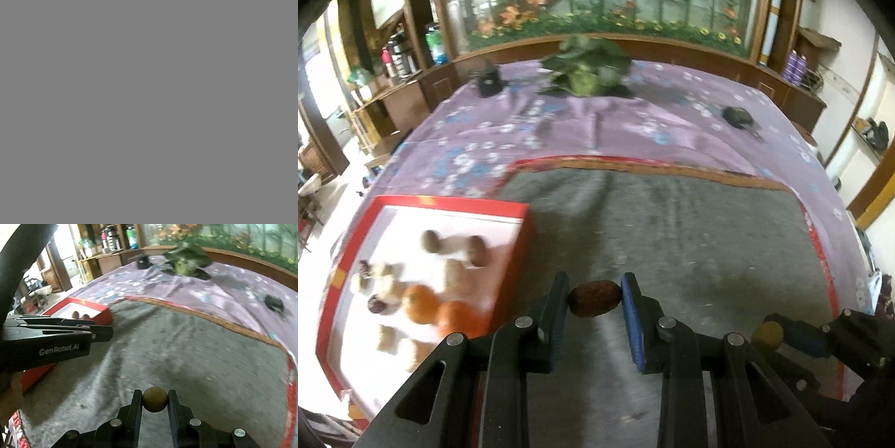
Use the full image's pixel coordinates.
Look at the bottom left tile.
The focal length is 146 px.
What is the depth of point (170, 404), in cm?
10.0
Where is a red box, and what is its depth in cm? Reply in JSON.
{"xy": [100, 313], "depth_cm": 24.9}
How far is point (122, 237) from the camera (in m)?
1.211
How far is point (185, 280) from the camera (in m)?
0.363
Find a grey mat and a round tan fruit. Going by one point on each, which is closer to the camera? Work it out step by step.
Grey mat: at (197, 359), depth ≈ 19.2 cm
Round tan fruit: at (154, 402), depth ≈ 10.7 cm
Comparison: 10.7 < 19.2
Closer to the camera: round tan fruit
